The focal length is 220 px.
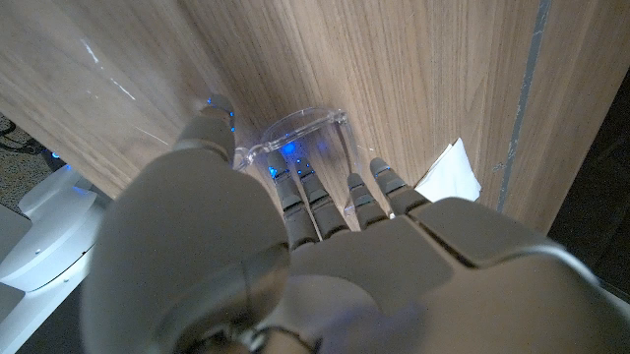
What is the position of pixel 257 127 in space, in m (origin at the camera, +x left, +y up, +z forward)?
(0.046, 0.045, 0.191)

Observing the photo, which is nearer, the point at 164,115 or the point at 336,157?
the point at 164,115

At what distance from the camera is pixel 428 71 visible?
0.232 meters

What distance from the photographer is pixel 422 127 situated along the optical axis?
0.874ft

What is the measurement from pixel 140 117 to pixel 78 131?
3.7 centimetres

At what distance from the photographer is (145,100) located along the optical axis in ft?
0.500

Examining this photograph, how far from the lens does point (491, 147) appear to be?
34.3cm

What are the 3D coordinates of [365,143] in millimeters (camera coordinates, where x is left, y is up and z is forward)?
(-62, 41, 244)

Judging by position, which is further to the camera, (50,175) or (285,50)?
(50,175)

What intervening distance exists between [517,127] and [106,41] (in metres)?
0.498

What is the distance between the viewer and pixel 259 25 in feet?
0.517

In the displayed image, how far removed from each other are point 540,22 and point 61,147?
0.482 meters

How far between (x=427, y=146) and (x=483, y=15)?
0.132 metres

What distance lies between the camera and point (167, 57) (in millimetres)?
147

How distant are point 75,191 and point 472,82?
0.712 metres

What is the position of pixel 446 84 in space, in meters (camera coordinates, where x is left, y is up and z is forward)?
(-0.155, 0.104, 0.250)

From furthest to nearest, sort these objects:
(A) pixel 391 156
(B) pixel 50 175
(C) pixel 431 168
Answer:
(B) pixel 50 175, (C) pixel 431 168, (A) pixel 391 156

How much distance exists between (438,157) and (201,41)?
0.304 meters

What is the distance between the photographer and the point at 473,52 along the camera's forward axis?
24.4cm

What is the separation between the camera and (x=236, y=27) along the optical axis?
0.503ft

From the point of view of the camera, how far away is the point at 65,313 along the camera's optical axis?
319 millimetres

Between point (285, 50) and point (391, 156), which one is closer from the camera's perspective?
point (285, 50)

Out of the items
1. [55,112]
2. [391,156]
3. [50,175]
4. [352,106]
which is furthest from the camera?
[50,175]
